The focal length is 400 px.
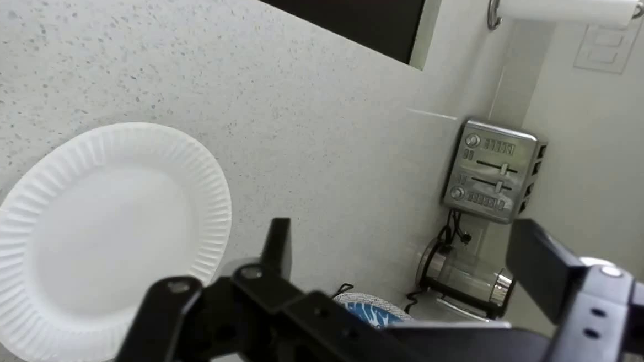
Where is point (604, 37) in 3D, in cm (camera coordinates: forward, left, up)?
(114.1, -79.0, 40.2)

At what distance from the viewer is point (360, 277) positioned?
845 millimetres

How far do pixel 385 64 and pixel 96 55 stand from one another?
45.1 cm

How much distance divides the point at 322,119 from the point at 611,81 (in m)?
1.012

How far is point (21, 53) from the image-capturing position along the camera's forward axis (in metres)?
0.265

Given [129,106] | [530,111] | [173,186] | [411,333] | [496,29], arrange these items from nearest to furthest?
[411,333] < [129,106] < [173,186] < [496,29] < [530,111]

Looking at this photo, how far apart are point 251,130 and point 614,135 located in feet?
3.721

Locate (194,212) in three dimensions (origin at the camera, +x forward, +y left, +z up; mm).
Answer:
(419, 132, -33)

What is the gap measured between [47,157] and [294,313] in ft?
0.920

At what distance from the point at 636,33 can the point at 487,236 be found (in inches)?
27.68

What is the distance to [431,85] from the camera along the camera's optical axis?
2.735ft

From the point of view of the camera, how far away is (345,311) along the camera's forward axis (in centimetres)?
9.2

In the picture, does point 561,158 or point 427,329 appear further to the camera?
point 561,158

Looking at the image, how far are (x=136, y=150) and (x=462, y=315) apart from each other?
1.000m

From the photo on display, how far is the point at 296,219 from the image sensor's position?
1.921ft

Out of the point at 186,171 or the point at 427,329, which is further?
the point at 186,171

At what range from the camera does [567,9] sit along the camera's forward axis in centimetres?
92.0

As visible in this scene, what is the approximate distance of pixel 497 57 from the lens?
45.41 inches

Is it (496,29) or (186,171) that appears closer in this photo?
(186,171)

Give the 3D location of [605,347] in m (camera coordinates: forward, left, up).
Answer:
(0.079, -0.056, -0.033)

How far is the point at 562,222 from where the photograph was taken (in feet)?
4.019

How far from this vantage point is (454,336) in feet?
0.300

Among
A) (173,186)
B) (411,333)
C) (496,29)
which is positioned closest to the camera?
(411,333)
